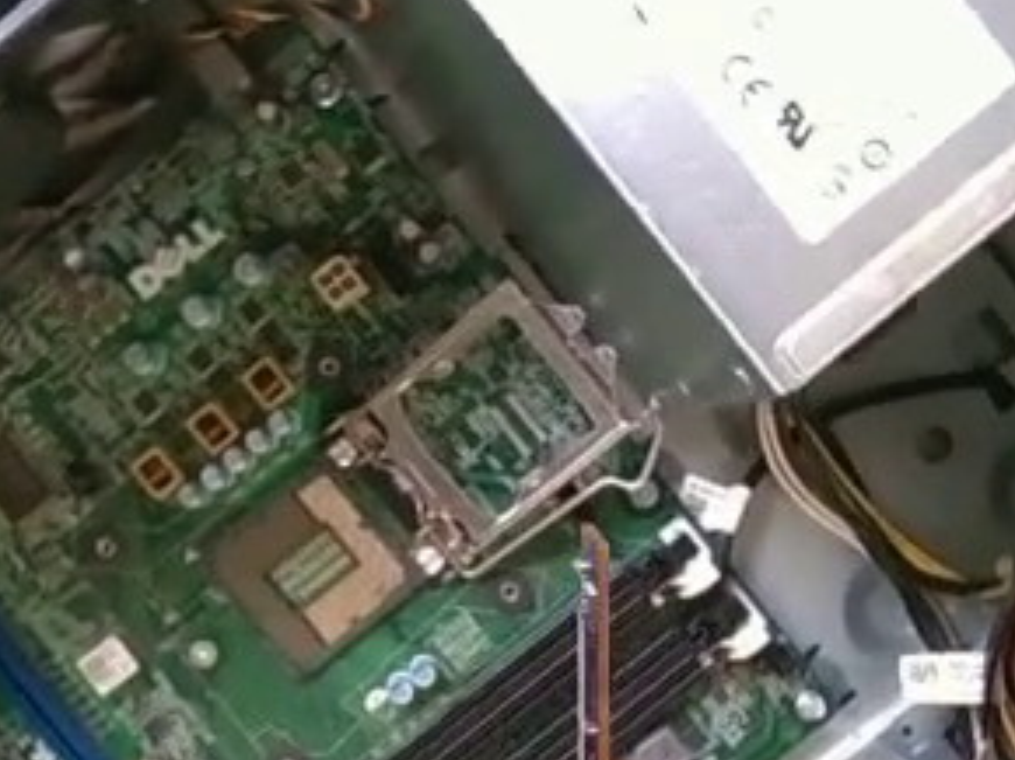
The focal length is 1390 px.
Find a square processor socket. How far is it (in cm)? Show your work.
Position in the image: (306, 562)
Edge pixels: (261, 508), (363, 632)
Apparent size = √((363 - 261)² + (632 - 508)²) = 161 px
Real size ≈ 4.2 cm
Depth = focal length · real size / apparent size = 1390 · 4.2 / 161 = 36.3 cm
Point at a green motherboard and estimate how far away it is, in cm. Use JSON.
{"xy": [222, 597], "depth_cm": 36.3}
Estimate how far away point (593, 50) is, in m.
0.21
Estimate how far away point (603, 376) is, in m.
0.33
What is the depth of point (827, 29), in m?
0.21
